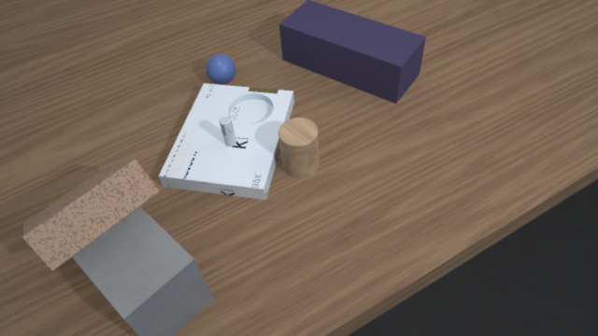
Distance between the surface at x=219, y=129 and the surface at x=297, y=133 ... 0.08m
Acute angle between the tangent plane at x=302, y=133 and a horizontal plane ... 0 degrees
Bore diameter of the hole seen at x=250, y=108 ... 0.04m
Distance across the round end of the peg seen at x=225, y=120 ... 0.01m
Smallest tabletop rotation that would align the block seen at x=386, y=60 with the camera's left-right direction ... 34 degrees
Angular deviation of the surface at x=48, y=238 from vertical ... 41 degrees
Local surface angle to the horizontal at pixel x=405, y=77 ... 90 degrees
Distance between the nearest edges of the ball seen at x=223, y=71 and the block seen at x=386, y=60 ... 0.05m
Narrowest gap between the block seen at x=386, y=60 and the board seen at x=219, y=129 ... 0.05m
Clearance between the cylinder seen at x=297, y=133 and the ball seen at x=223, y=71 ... 0.11m
